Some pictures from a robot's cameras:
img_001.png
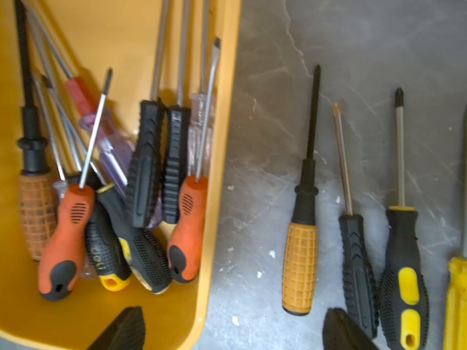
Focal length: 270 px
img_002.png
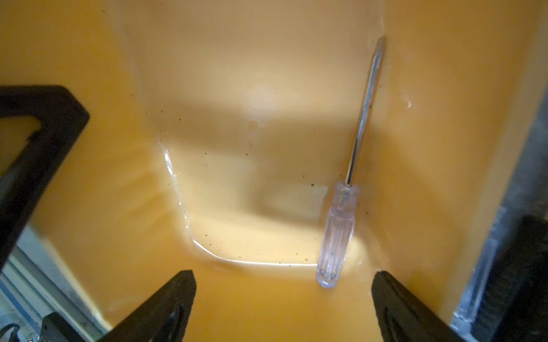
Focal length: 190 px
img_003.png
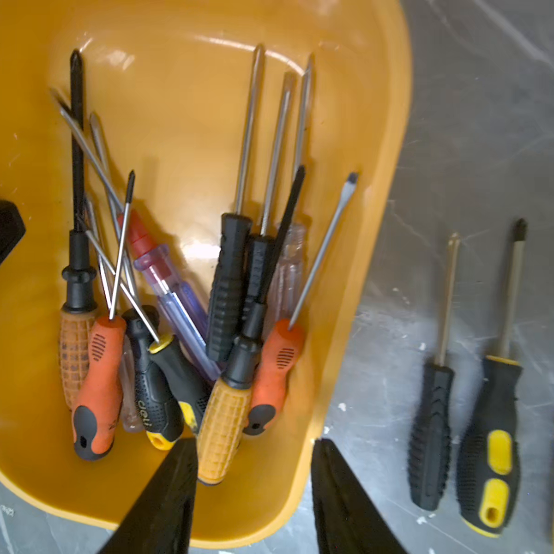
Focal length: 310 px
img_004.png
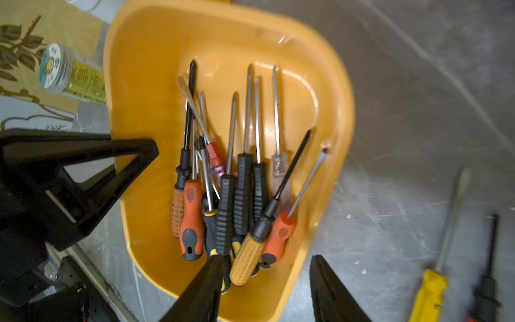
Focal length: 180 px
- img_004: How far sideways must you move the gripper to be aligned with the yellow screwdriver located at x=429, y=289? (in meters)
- Right by 0.145 m.
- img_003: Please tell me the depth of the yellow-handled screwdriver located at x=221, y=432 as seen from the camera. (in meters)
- Around 0.160 m.
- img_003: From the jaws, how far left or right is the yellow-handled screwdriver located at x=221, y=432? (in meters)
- Left by 0.012 m.
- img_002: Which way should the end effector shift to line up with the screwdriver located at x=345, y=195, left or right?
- Right.
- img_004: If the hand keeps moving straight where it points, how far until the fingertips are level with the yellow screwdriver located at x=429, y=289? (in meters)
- Around 0.032 m.
